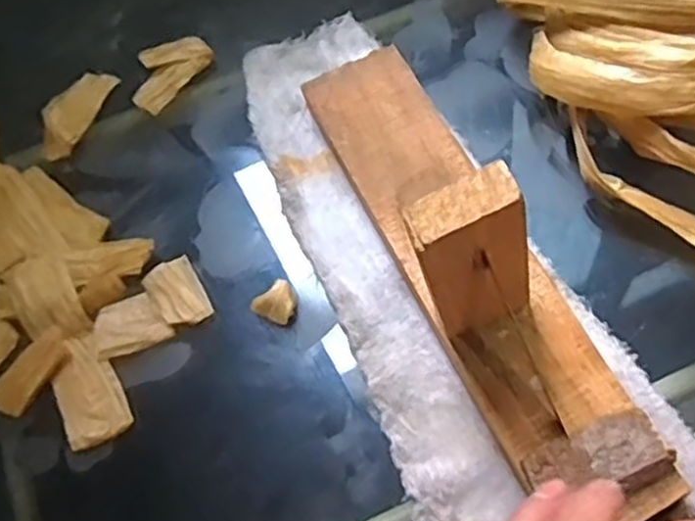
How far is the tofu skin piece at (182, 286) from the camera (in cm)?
40.0
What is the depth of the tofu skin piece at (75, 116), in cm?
46.0
